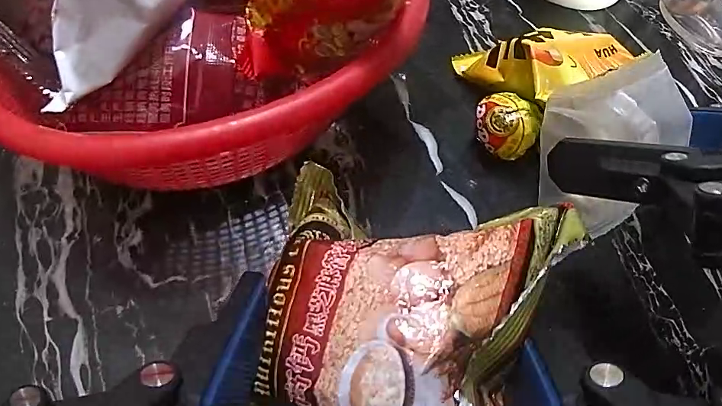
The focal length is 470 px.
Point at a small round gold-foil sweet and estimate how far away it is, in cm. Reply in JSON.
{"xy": [507, 125], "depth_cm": 17.4}
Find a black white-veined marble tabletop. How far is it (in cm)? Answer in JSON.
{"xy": [74, 257], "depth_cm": 13.9}
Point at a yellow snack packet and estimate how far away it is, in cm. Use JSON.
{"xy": [547, 62], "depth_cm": 18.1}
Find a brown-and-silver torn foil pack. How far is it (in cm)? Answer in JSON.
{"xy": [89, 5], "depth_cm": 10.8}
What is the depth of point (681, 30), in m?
0.283
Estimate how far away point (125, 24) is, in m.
0.115
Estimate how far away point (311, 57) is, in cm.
14.1
